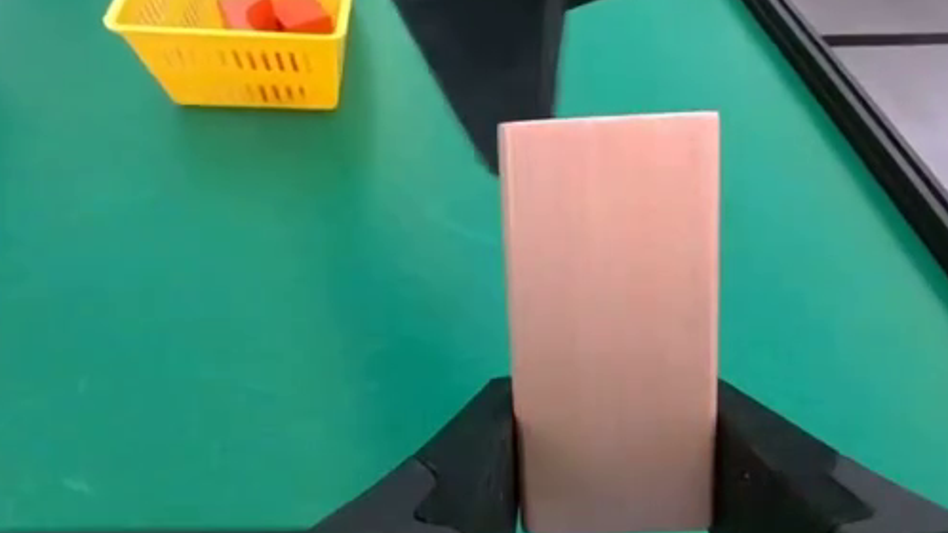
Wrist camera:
- Not the length, the width: how wide is the pale pinkish wooden rectangular block at (608, 179)?
- The physical width of the pale pinkish wooden rectangular block at (608, 179) comes out to 0.029 metres.
- Before I go further, how long is the pale pinkish wooden rectangular block at (608, 179)?
- Judging from the image, the pale pinkish wooden rectangular block at (608, 179) is about 0.060 metres long.
- I want to know how far the pale pinkish wooden rectangular block at (608, 179) is from the camera.
- In this image, the depth of the pale pinkish wooden rectangular block at (608, 179) is roughly 0.083 metres.
